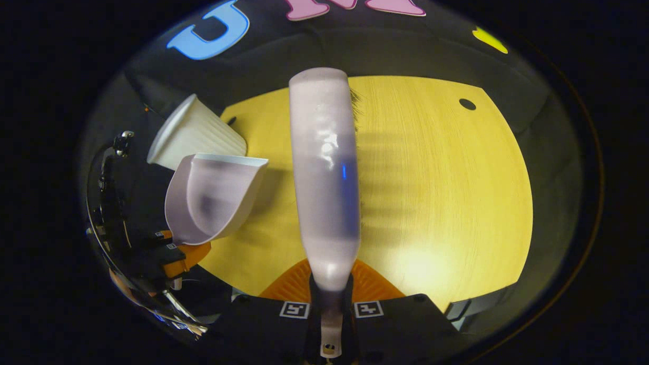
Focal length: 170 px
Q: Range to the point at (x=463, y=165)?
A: 24.7cm
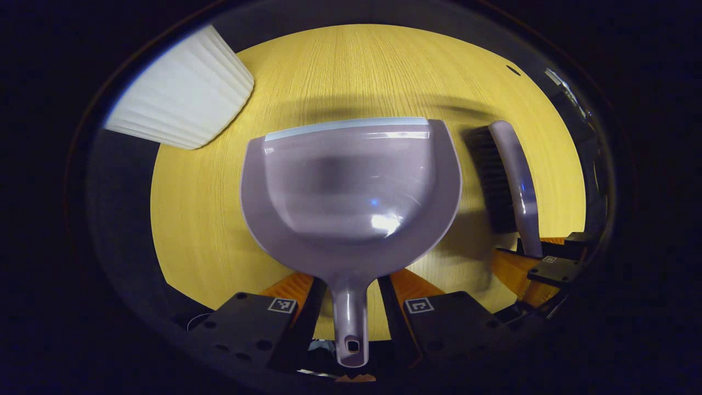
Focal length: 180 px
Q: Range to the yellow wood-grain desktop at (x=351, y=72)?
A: 17.8cm
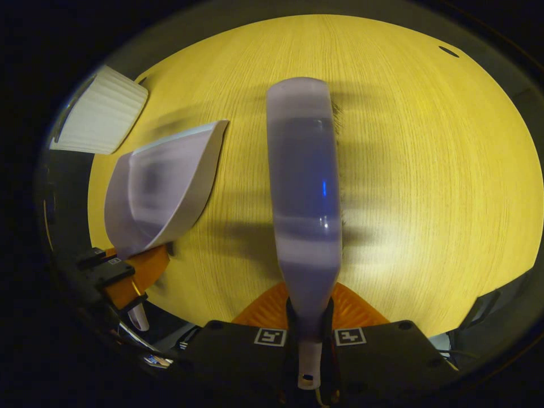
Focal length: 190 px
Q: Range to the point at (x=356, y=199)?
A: 14.3cm
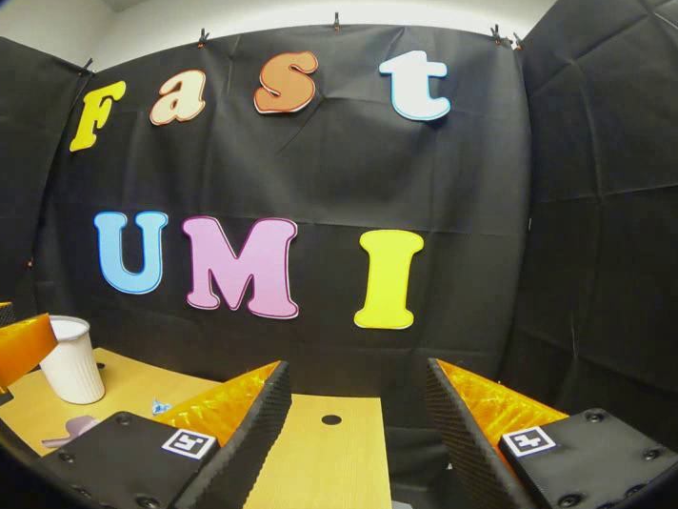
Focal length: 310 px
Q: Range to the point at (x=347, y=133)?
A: 78.8cm
